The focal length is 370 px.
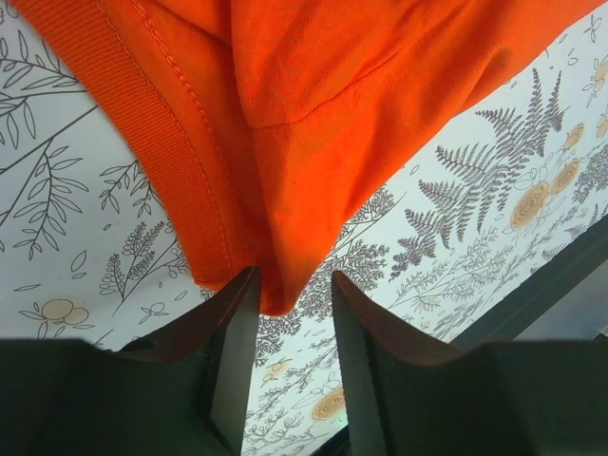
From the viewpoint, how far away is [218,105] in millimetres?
121

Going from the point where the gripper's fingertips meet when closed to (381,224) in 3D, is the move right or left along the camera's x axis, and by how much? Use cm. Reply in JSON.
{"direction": "right", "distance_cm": 4.8}

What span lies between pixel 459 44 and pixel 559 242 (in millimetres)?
311

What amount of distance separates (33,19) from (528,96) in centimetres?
23.4

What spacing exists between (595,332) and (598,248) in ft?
1.321

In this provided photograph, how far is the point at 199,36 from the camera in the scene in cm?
10.8

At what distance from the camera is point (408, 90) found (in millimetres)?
139

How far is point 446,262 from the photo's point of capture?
0.266 meters

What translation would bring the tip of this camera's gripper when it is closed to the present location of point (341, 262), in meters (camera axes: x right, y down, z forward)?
(0.026, -0.001, 0.056)

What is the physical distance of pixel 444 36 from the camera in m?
0.135

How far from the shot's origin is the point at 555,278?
1.357ft

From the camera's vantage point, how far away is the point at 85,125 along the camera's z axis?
0.111m

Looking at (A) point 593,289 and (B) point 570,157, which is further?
(A) point 593,289

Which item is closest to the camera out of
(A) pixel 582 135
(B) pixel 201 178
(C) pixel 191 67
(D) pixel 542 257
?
(C) pixel 191 67

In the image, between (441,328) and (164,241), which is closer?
(164,241)

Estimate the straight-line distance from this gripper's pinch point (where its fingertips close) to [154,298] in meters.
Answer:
0.060

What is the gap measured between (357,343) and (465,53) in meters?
0.115

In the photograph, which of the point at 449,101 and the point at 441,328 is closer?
the point at 449,101

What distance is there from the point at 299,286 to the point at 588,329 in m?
0.751

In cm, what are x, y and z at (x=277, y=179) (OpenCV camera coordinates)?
(-0.6, -1.7, 12.3)

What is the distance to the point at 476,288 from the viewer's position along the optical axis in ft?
1.036

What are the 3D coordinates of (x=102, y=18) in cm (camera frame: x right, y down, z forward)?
(-5.0, -5.5, 9.4)

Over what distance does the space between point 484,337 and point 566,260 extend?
0.408 feet

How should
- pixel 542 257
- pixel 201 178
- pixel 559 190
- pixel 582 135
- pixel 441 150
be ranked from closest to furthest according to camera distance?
pixel 201 178, pixel 441 150, pixel 582 135, pixel 559 190, pixel 542 257

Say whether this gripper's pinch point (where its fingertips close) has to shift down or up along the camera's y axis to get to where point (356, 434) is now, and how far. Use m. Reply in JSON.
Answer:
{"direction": "down", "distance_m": 0.031}

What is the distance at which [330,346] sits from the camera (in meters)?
0.246

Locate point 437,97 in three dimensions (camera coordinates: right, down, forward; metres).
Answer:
(0.053, -0.050, 0.139)
